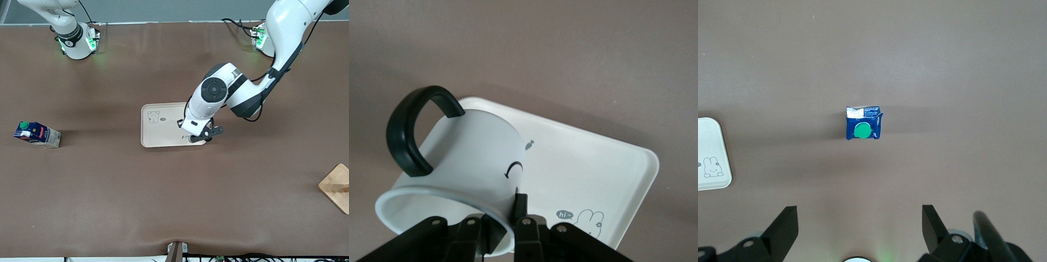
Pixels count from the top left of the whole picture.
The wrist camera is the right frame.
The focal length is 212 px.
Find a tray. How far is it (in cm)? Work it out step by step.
Pixel: (709, 158)
Endpoints: (715, 119), (715, 189)
Size in the image = 189 - 119 = 70 px
True size ≈ 21.8 cm
Distance = focal length · true size / size in the image = 212 · 21.8 / 70 = 66.0 cm
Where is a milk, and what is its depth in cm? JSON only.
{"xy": [863, 124], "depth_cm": 41.7}
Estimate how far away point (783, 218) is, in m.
0.14
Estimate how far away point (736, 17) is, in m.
0.57
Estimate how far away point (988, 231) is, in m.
0.12
